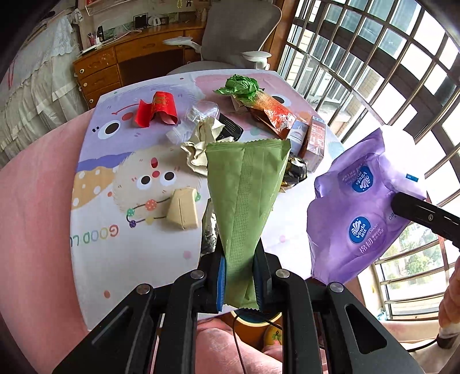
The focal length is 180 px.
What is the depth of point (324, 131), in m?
0.34
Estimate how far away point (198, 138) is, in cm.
27.1
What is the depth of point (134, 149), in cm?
31.7
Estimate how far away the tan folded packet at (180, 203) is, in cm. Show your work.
Physical span ≈ 6.1 cm
Edges: (180, 188), (182, 229)
Span in the image = √((182 − 180)² + (229 − 188)²) = 41 px
Depth = focal length × physical span / span in the image = 180 × 6.1 / 41 = 26.8 cm
